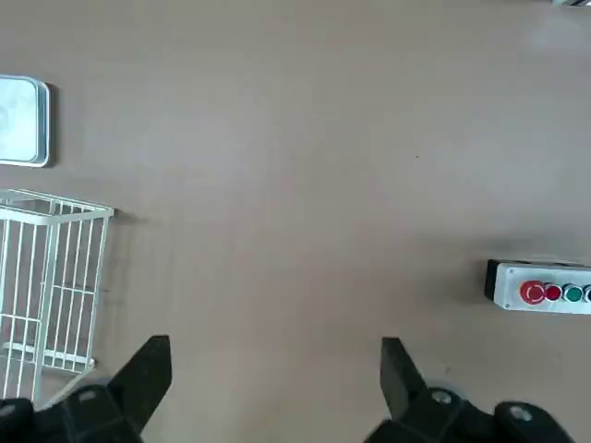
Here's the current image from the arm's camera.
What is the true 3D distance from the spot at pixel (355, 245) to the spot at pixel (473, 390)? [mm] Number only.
354
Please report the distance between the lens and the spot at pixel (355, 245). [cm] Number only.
64.1
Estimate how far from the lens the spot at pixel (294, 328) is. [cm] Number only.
66.2
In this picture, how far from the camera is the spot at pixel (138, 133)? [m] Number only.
0.631
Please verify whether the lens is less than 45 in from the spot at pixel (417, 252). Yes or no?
yes
